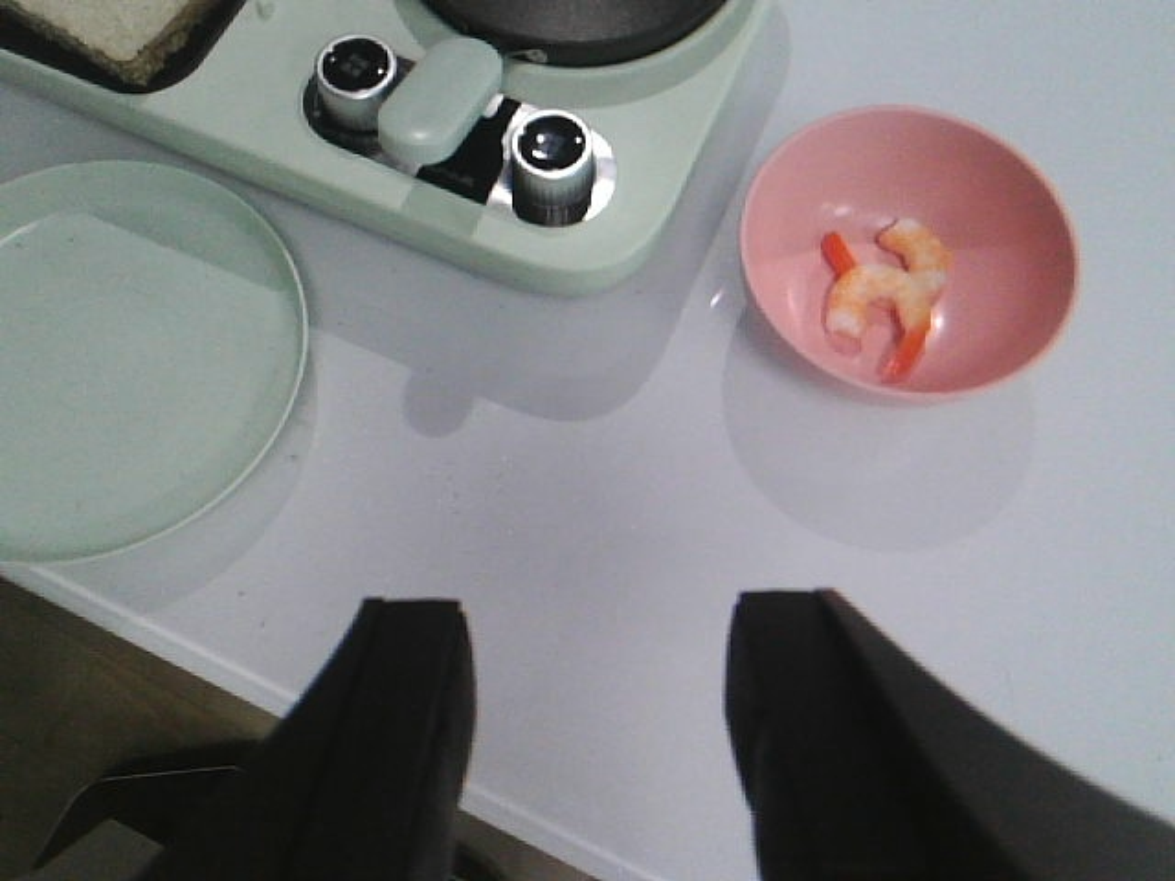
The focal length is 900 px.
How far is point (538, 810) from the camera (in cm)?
34.4
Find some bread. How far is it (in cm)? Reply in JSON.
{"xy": [129, 37], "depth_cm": 36.8}
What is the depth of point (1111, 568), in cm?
37.9
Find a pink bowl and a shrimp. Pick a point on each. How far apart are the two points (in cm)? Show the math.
Pink bowl: at (871, 166), depth ≈ 39.9 cm
Shrimp: at (911, 289), depth ≈ 39.6 cm
Offset across the image ≈ 5.7 cm
Depth offset = 39.9 - 39.6 = 0.3 cm
Straight-line distance = sqrt(offset across the image^2 + depth offset^2) = sqrt(5.7^2 + 0.3^2) = 5.7 cm
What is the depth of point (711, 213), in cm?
43.2
